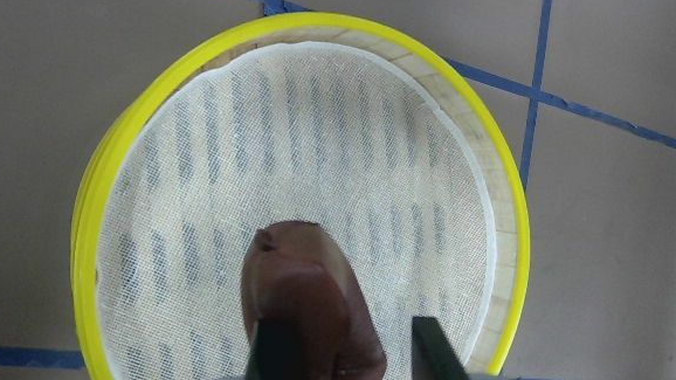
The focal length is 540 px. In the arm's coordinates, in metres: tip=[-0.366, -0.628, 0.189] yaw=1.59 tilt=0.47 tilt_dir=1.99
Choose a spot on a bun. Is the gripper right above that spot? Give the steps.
Bun: pixel (309, 303)
Going straight down, the gripper lands at: (347, 353)
Gap right in the image ≈ -0.016 m
Gap up in the image ≈ 0.017 m
Image right, in the arm's axes = (cos(yaw), sin(yaw)) = (cos(1.59), sin(1.59)) = (-0.019, 1.000)
Image up, in the arm's axes = (-sin(yaw), cos(yaw)) = (-1.000, -0.019)
Move = gap right × image right + gap up × image up = -0.016 × (-0.019, 1.000) + 0.017 × (-1.000, -0.019) = (-0.017, -0.016) m
Goal = tip + move = (-0.366, -0.628) + (-0.017, -0.016) = (-0.383, -0.644) m
Distance to move = √((-0.017)² + (-0.016)²) = 0.023 m
Lined up (within 0.02 m)? 0.023 ≥ 0.02, so no
